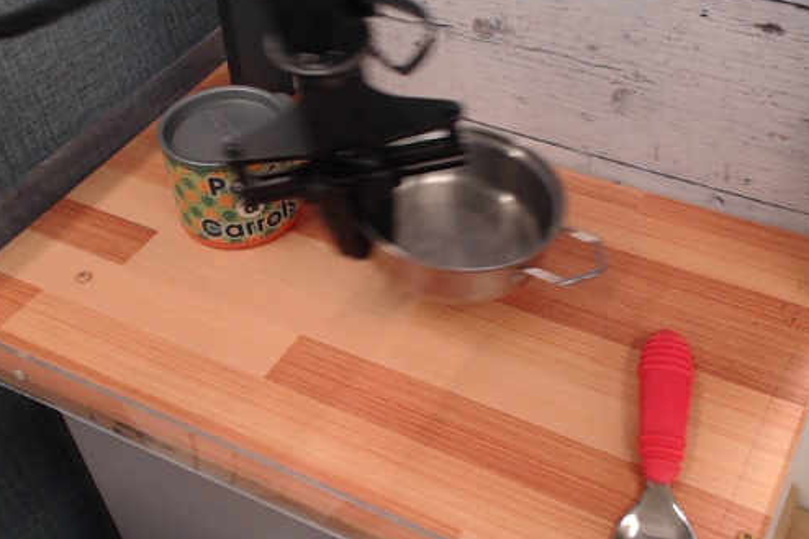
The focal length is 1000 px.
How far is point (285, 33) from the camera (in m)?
0.370
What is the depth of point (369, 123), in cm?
40.3
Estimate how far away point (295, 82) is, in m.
0.383
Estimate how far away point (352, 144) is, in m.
0.409
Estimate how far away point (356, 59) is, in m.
0.373
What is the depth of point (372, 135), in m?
0.407
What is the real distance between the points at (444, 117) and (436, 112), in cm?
0.5
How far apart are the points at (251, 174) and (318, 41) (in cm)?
7.8
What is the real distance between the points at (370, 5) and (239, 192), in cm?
10.5
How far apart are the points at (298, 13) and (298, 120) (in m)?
0.067
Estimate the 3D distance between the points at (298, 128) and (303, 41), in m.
0.054
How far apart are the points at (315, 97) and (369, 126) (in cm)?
2.7
